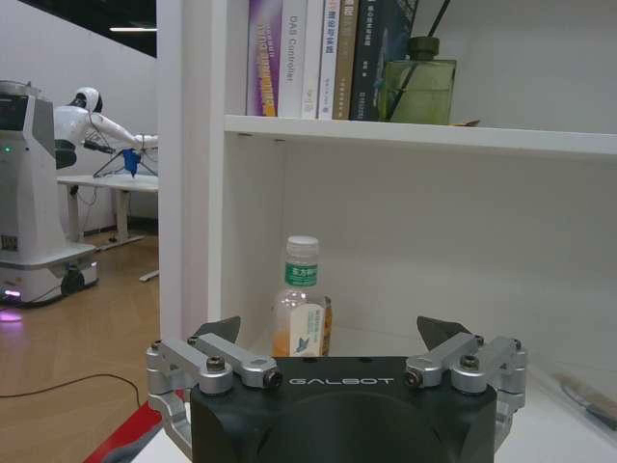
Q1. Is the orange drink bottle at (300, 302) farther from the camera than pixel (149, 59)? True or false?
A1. False.

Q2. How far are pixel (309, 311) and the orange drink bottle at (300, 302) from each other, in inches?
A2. 0.6

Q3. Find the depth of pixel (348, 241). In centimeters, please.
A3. 67.1

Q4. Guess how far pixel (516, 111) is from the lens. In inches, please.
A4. 22.5

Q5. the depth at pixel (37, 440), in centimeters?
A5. 135.1

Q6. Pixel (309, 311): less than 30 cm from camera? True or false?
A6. False.

